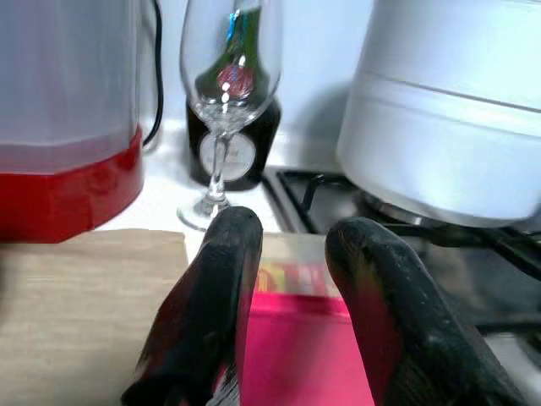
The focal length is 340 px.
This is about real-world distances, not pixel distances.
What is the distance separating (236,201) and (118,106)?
0.138 metres

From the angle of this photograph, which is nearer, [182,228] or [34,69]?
[34,69]

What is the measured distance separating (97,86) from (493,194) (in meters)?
0.292

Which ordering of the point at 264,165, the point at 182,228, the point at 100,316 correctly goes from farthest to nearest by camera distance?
the point at 264,165
the point at 182,228
the point at 100,316

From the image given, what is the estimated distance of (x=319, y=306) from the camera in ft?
0.370

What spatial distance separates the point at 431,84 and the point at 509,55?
4.7cm

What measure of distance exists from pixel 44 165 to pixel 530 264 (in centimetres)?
33.7

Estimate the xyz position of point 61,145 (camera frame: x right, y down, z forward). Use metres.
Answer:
(-0.131, -0.034, 0.217)

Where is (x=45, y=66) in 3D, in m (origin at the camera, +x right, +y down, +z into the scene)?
(-0.127, -0.075, 0.194)

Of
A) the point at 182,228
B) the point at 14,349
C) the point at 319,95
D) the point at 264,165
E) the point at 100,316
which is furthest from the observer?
the point at 319,95

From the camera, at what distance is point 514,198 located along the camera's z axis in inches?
10.10

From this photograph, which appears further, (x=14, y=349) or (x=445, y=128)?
(x=445, y=128)

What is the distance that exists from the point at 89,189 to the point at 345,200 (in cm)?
24.0

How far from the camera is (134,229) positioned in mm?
268

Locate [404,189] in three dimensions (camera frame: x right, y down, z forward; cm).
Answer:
(10.7, -0.8, 26.9)

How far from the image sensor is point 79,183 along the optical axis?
0.237 meters

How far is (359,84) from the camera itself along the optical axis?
0.304 meters

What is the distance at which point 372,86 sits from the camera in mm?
284

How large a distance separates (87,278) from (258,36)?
197 millimetres

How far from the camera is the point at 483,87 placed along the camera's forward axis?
0.229 m

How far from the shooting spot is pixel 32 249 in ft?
0.722

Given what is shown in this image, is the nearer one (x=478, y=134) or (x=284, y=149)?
(x=478, y=134)

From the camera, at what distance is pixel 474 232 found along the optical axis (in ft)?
0.933
